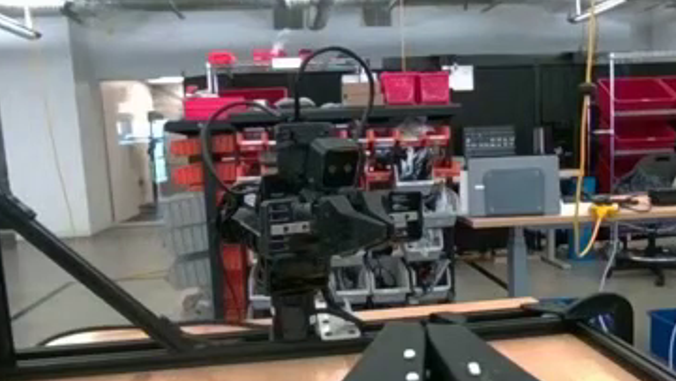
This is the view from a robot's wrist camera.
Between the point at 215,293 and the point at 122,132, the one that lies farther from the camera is the point at 122,132.
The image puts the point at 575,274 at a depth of 3.44 m.
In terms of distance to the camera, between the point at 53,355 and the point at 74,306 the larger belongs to the point at 74,306.
